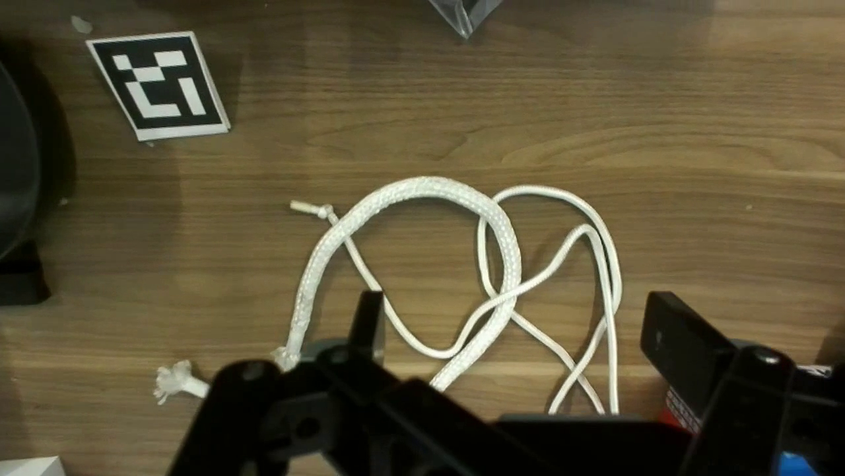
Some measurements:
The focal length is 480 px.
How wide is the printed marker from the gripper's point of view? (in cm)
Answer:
It measures about 6.5 centimeters.
